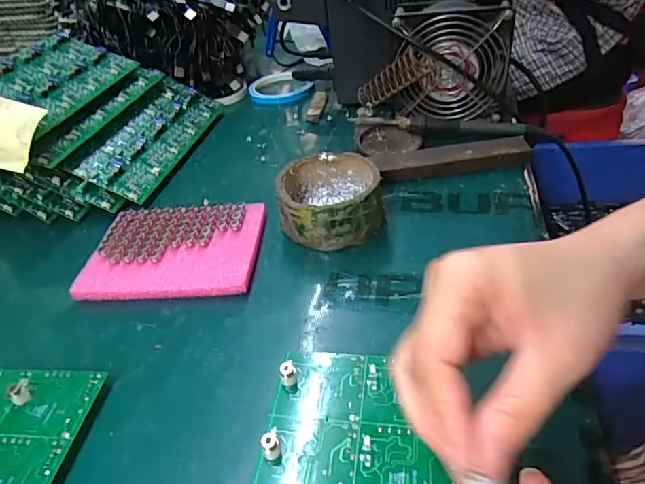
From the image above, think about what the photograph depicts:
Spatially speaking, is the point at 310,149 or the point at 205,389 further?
the point at 310,149

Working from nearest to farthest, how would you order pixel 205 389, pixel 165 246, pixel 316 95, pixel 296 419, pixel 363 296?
pixel 296 419 < pixel 205 389 < pixel 363 296 < pixel 165 246 < pixel 316 95

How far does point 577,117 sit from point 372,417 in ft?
3.37

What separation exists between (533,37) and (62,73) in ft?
2.91

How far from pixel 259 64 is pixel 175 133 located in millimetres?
295

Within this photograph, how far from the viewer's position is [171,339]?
340 mm

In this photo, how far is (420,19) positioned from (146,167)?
321 mm

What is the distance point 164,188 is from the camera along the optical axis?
1.628 ft

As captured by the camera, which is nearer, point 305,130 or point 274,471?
point 274,471

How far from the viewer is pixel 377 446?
256 mm

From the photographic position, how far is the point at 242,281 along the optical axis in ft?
1.20

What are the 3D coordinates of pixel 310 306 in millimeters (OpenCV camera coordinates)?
(-9, 48, 352)

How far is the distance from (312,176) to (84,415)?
0.27 metres

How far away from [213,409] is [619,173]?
108.3 cm

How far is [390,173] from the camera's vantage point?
457 millimetres

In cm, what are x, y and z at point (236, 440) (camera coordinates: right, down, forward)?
(-5.0, 11.5, 27.4)

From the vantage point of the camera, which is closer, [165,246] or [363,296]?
[363,296]

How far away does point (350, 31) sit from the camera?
0.53 m

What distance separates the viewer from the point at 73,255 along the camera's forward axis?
0.44 meters

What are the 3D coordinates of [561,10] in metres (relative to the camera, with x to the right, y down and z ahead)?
(0.471, -0.455, 0.930)

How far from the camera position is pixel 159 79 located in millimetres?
587

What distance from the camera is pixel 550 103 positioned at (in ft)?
3.34

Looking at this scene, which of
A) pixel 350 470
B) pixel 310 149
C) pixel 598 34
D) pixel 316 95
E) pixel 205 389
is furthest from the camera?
pixel 598 34
